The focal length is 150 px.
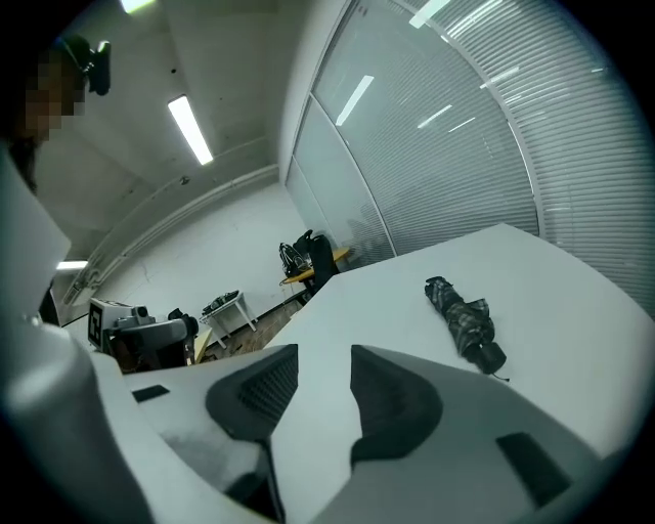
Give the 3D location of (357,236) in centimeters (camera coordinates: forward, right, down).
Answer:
(172.0, 33.8, -30.8)

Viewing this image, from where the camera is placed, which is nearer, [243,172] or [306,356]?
[306,356]

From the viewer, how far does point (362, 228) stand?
157.3 cm

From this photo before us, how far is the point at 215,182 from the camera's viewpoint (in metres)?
2.411

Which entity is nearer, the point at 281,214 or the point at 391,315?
the point at 391,315

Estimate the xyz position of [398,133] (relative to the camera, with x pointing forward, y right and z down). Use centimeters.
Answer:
(73.4, 43.5, -80.3)

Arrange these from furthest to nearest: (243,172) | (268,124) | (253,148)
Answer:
(243,172) > (253,148) > (268,124)

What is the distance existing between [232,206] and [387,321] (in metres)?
3.290

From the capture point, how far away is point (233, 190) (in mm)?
2375

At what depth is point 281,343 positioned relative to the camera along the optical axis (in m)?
0.526

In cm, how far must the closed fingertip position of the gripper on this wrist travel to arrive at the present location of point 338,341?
34.6

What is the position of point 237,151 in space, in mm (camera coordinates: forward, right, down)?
(2130, -1573, -1963)

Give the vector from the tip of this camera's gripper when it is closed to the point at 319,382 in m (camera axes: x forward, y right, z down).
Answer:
(0.192, -0.011, 0.214)

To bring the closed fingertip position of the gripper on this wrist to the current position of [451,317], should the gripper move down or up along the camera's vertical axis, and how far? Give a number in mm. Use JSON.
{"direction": "down", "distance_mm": 47}

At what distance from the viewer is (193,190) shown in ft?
7.353

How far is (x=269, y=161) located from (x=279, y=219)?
4.187 ft

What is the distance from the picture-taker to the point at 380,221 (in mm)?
1311

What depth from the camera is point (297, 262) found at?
1.824 m

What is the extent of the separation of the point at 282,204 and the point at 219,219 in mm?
1290

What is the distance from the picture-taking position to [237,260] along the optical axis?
271.6 cm

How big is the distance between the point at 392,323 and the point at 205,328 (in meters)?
3.434

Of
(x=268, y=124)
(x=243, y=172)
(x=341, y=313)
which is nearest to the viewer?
(x=341, y=313)

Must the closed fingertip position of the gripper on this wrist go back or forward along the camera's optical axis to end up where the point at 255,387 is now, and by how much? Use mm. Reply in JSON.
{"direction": "back", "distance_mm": 46}

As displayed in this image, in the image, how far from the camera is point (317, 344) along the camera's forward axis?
434 mm

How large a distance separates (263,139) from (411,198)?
2.757m

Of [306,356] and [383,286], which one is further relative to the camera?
[383,286]

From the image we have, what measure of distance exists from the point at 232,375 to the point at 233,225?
325.0 centimetres
